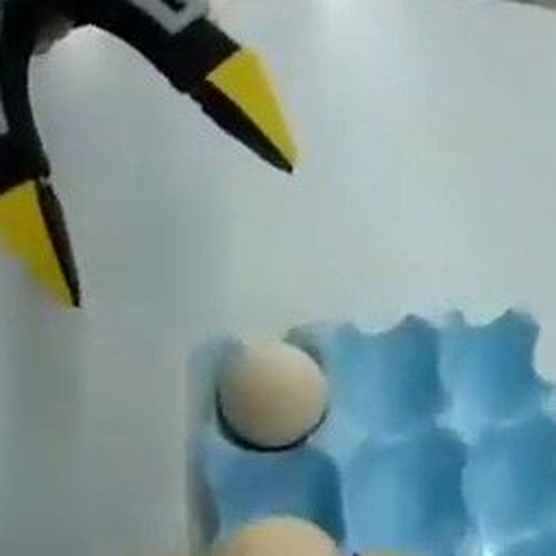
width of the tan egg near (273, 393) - 3.9 centimetres
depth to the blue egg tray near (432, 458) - 16.0 centimetres
